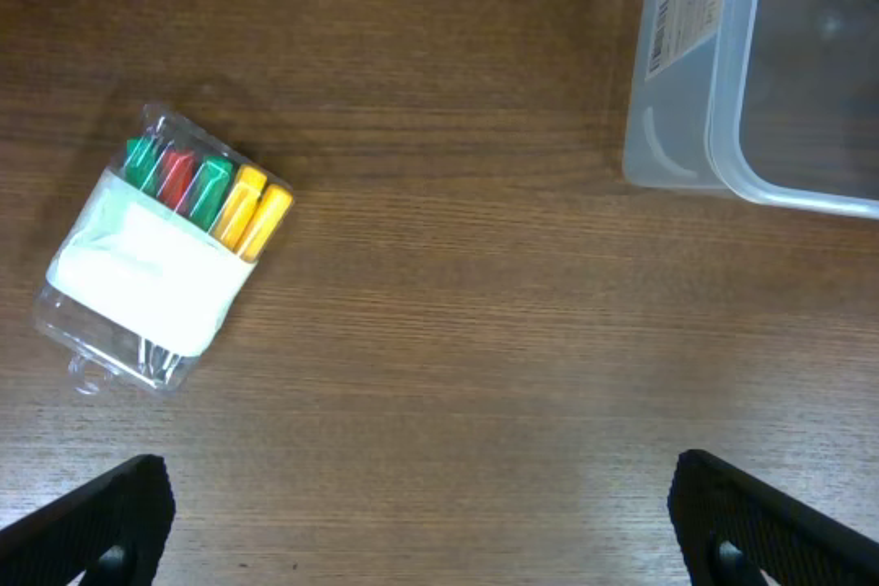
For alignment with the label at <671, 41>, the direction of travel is right.
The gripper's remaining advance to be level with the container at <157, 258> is 0.129 metres.
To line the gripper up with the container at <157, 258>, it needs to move 0.109 metres to the left.
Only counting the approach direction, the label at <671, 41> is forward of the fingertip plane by 0.163 metres.
